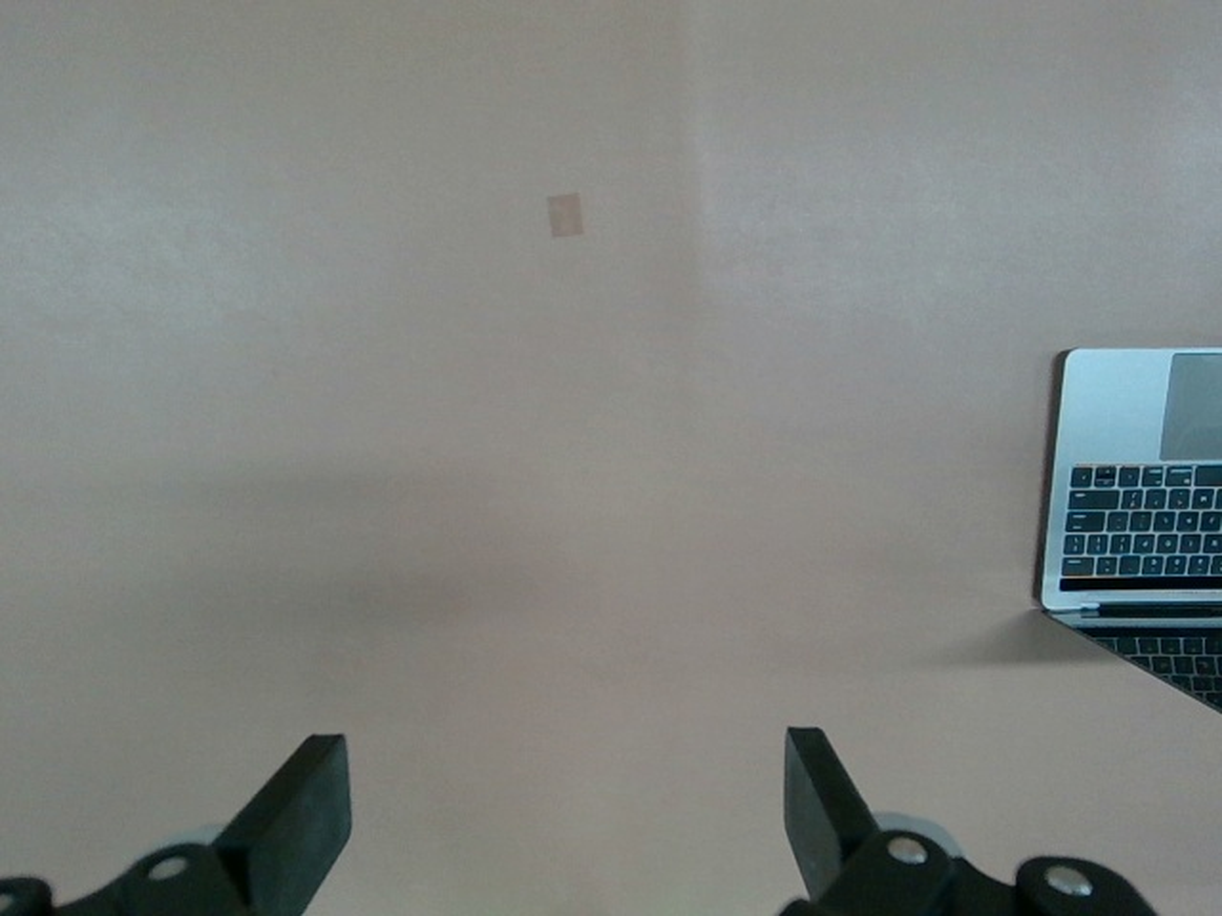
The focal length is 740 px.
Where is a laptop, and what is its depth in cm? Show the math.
Pixel: (1131, 571)
Edges: (1131, 350), (1131, 661)
Size in pixels = 661 - 350 = 311 px
Real size ≈ 23.5 cm
Distance from the camera = focal length * real size / size in pixels = 740 * 23.5 / 311 = 55.9 cm
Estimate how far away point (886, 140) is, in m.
0.537
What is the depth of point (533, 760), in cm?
62.1
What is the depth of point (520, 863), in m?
0.638
